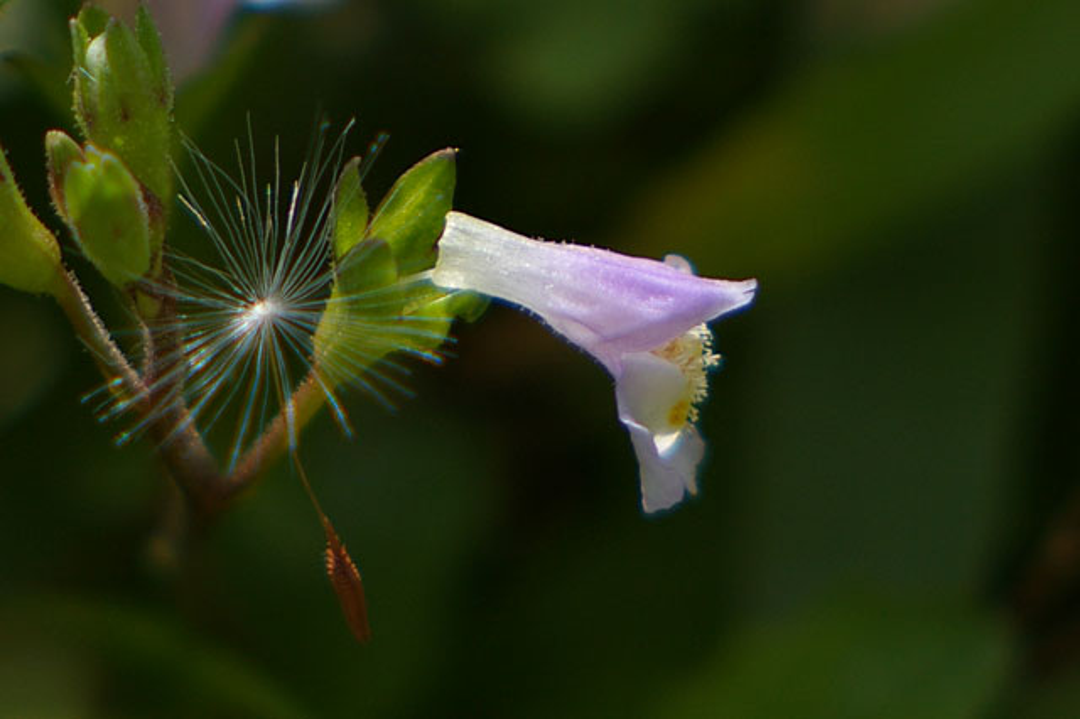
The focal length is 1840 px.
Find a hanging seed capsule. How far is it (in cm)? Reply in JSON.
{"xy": [346, 584], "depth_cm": 5.3}
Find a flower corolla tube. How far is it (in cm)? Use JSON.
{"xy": [611, 331], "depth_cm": 5.3}
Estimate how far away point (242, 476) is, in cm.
5.7
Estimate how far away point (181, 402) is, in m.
0.054
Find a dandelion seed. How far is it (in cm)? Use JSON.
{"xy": [260, 306], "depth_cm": 5.4}
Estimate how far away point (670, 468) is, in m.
0.053
